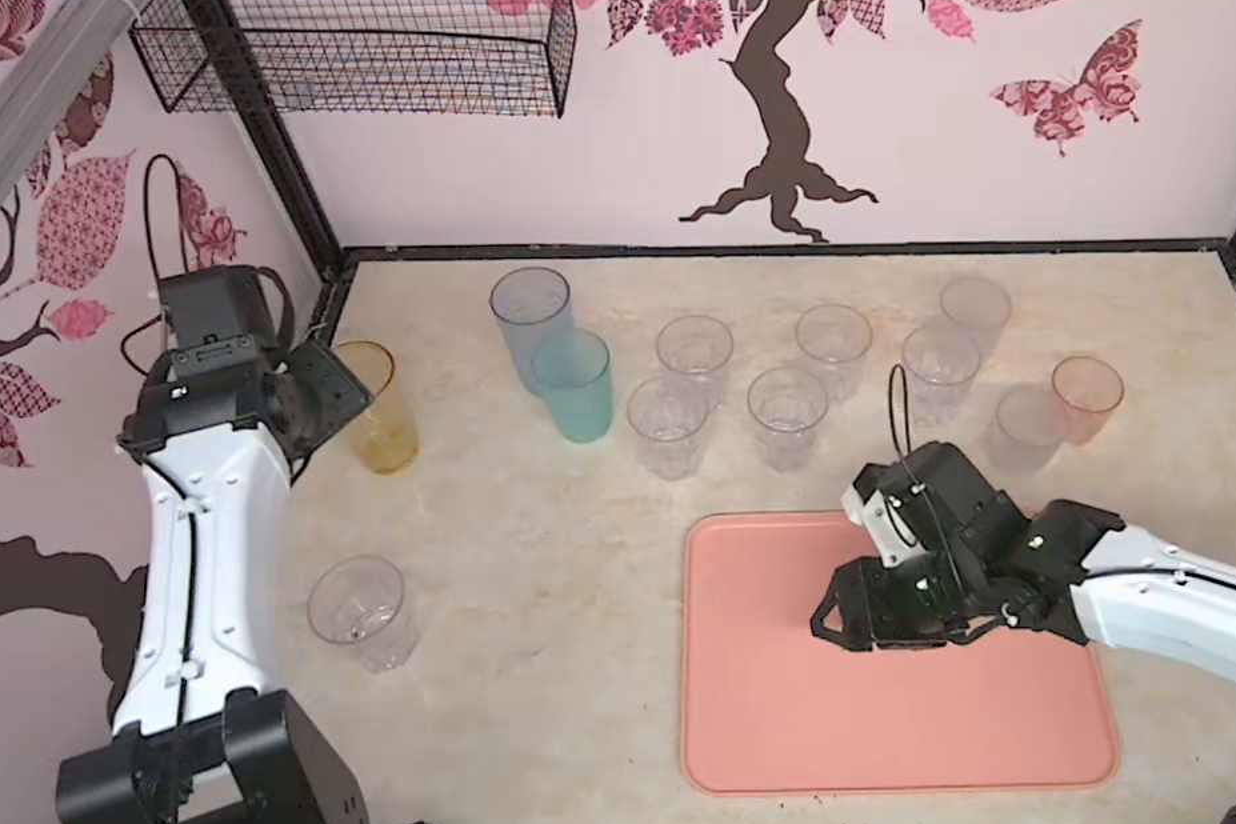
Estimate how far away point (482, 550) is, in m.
0.974
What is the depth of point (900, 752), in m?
0.838
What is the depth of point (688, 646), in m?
0.897
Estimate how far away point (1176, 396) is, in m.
1.099
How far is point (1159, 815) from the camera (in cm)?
82.1
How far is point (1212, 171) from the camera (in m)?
1.213
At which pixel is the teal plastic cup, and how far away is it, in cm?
(575, 370), 108.3 cm
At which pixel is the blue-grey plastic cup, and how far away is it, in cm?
(531, 306), 104.3 cm
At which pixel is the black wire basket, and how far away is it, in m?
(491, 34), 0.811 m
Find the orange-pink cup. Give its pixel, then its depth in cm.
(1088, 390), 100.6 cm
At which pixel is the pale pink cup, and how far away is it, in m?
(1030, 428), 1.051 m
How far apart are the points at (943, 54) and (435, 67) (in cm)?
54.7
